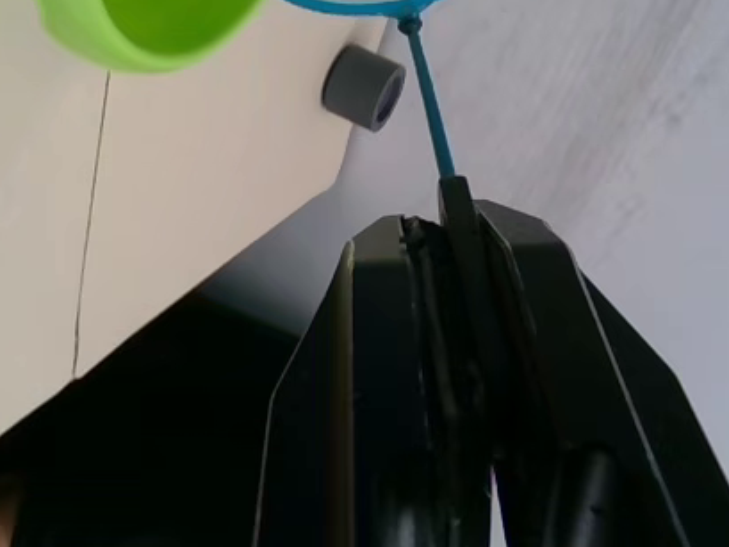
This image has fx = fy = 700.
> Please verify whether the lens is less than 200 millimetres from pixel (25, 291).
No.
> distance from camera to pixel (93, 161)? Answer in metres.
About 0.322 metres.
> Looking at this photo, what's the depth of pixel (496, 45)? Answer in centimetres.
Somewhere near 59.9 centimetres.
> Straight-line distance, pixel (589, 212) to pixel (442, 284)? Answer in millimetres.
Estimated: 598 millimetres.
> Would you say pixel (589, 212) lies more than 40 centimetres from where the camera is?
Yes.
